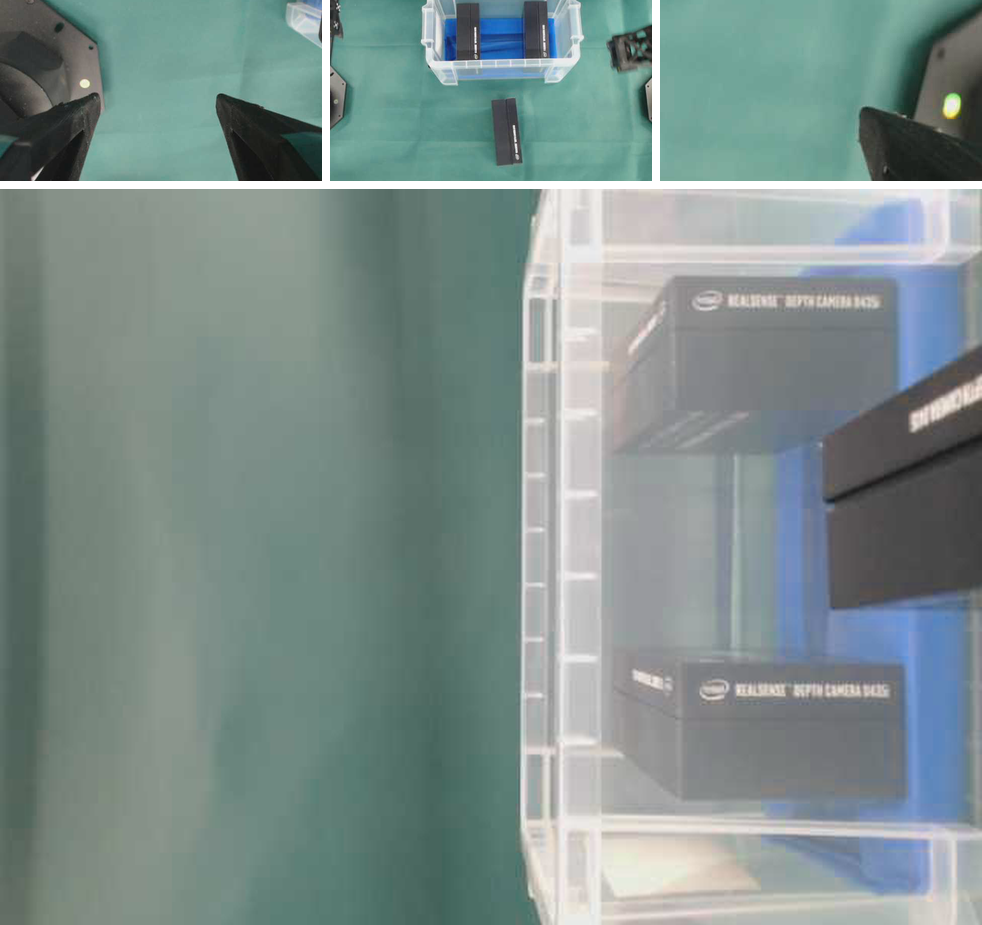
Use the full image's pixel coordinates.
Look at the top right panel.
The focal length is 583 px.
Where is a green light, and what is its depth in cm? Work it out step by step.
Location: (951, 106)
Edge pixels: (951, 92), (951, 118)
Span in pixels = 118 - 92 = 26 px
Real span: about 1.8 cm
Distance from the camera = focal length * real span / span in pixels = 583 * 1.8 / 26 = 40.4 cm
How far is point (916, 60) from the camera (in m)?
0.411
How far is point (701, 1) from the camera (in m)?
0.399
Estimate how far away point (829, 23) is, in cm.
40.4
